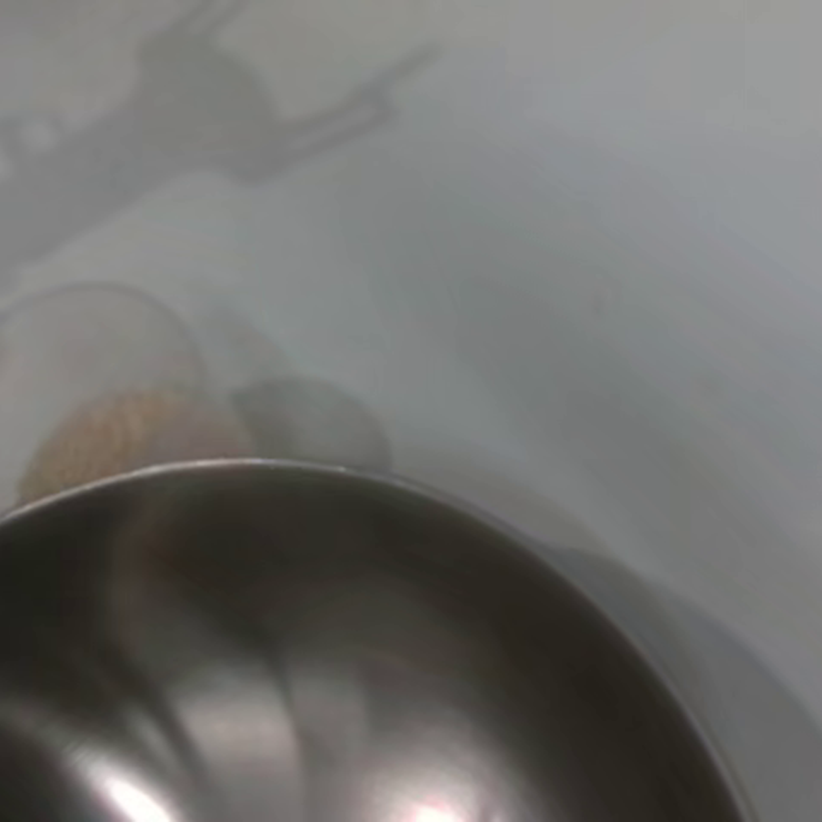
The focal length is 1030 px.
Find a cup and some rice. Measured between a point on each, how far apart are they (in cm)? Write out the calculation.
Cup: pixel (43, 386), depth ~ 30.9 cm
Rice: pixel (117, 437), depth ~ 29.9 cm
Offset across the image ~ 2.9 cm
Depth offset = 30.9 - 29.9 = 1.0 cm
Straight-line distance = sqrt(offset across the image**2 + depth offset**2) = sqrt(2.9**2 + 1.0**2) = 3.1 cm
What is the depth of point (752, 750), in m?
0.250
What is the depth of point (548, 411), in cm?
28.9
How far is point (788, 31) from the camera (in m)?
0.327
